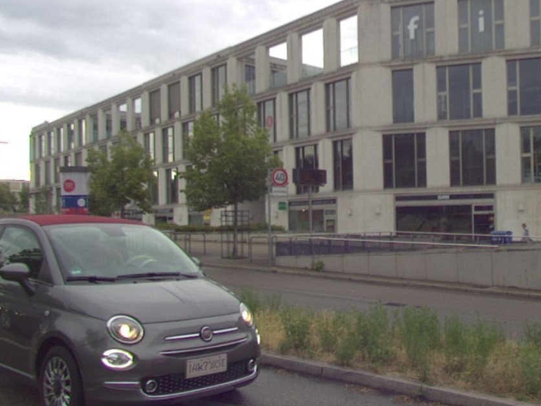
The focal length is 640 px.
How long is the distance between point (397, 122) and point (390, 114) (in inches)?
27.5

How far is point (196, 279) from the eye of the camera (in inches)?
217

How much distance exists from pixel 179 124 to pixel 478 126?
104 ft

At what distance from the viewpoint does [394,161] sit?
3992 centimetres

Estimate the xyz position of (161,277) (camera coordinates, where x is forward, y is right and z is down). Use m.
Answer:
(5.45, -0.88, 0.60)

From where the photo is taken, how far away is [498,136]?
37.0 meters

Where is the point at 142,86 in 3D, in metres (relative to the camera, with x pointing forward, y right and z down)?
(68.25, -13.00, -11.68)

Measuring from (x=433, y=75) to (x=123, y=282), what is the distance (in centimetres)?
3646

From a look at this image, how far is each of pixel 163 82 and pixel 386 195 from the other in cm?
3236

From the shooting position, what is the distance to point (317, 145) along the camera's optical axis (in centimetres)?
4427

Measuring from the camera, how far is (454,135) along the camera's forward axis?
38.7 metres

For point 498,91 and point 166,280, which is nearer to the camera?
point 166,280

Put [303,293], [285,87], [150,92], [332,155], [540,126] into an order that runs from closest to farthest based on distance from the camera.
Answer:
[303,293], [540,126], [332,155], [285,87], [150,92]

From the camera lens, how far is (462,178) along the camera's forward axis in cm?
3805

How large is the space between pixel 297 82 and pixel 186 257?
41.3m

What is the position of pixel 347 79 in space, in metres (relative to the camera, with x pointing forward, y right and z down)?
(41.70, 5.10, -7.84)

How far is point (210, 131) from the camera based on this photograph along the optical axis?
80.6 ft

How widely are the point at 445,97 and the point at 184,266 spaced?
3526cm

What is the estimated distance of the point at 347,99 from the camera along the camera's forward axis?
1660 inches

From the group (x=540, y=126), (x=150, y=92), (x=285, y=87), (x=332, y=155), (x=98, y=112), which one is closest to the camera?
(x=540, y=126)

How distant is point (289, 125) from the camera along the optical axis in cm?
4732
